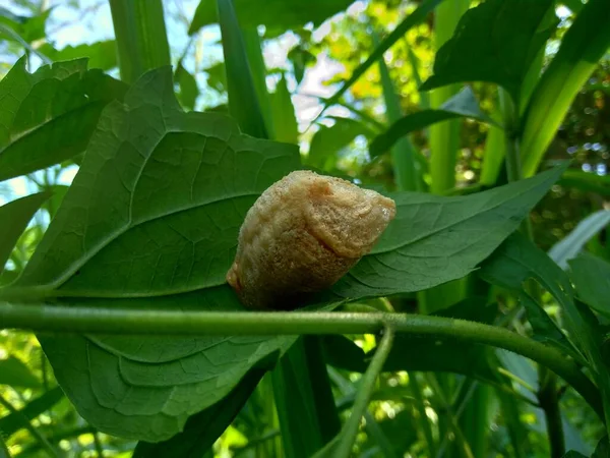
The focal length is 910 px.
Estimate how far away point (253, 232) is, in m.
0.140
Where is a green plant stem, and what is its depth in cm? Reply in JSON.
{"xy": [510, 136], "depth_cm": 20.1}
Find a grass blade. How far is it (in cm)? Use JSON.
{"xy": [403, 144], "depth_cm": 26.6}
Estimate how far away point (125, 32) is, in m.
0.177
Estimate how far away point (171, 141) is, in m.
0.146
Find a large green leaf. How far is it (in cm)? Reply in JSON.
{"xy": [153, 258], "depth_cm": 14.7}
